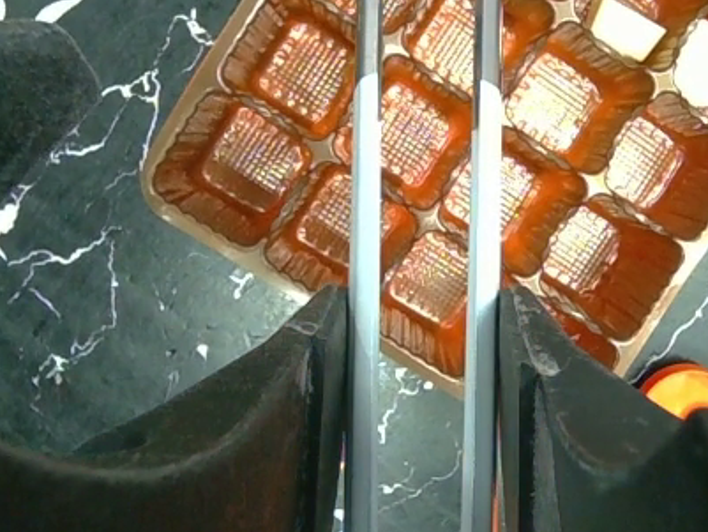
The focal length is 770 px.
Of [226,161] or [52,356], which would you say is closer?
[226,161]

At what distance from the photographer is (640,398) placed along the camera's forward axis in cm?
8.6

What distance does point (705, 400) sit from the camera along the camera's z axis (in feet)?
1.064

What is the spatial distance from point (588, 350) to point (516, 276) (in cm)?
4.3

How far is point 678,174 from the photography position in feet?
0.966

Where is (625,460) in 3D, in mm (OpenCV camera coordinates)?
(23, 16, 63)

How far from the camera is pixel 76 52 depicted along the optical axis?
9.0cm

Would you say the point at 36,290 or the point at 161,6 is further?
the point at 36,290

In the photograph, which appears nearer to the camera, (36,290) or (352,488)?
(352,488)

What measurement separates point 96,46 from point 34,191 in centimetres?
6.5

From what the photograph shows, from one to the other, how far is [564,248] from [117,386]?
0.200 metres

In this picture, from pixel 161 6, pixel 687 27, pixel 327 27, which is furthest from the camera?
pixel 161 6

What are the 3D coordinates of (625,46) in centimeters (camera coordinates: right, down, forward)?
(10.1, -8.1, 26.9)

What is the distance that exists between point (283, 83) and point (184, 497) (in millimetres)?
257

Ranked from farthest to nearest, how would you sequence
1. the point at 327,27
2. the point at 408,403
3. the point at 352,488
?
1. the point at 408,403
2. the point at 327,27
3. the point at 352,488

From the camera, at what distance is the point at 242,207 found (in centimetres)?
30.6

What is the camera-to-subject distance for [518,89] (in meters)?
0.296

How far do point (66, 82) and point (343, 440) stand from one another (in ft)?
0.244

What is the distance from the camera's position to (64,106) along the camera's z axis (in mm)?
92

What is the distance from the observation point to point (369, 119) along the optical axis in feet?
0.476

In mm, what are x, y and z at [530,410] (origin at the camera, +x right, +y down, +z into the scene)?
(23, 18, 97)

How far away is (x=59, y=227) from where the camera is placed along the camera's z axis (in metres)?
0.338

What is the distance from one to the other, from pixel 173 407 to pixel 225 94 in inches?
7.61
